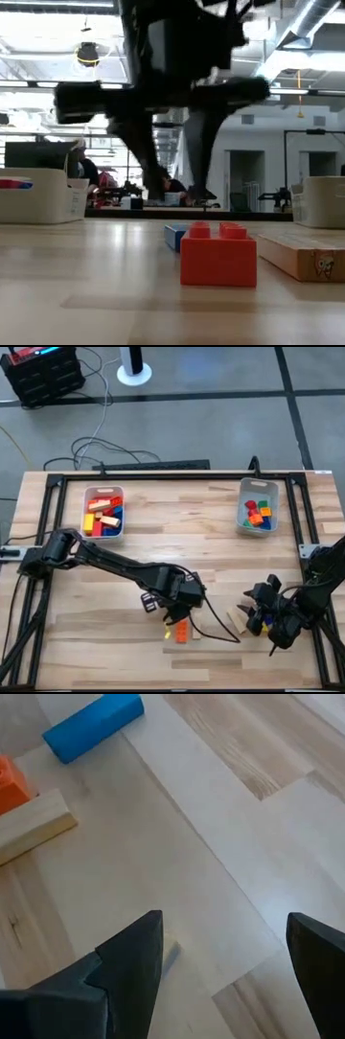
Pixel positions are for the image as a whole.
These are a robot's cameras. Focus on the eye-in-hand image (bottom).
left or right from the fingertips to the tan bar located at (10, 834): Left.
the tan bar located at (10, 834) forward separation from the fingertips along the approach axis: 9.0 cm.
